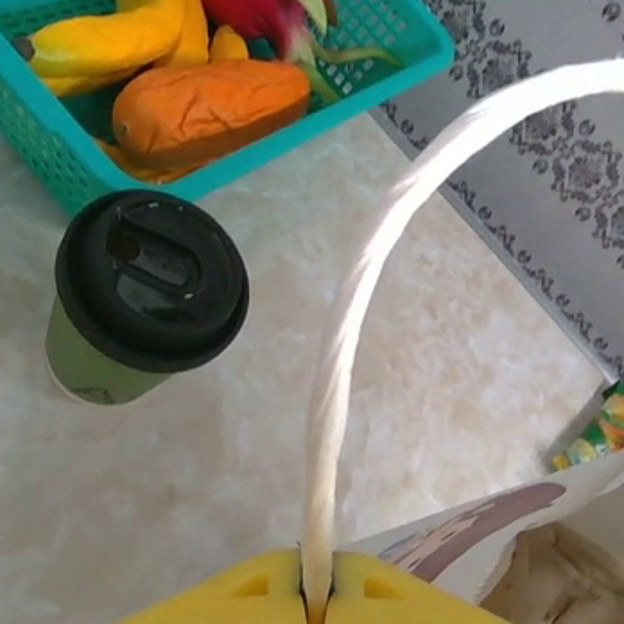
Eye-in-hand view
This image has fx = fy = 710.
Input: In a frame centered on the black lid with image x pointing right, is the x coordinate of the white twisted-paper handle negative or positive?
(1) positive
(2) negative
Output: 1
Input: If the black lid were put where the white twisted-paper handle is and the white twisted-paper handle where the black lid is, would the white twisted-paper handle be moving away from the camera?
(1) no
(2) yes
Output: 2
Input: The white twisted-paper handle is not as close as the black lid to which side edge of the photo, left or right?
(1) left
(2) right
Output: 1
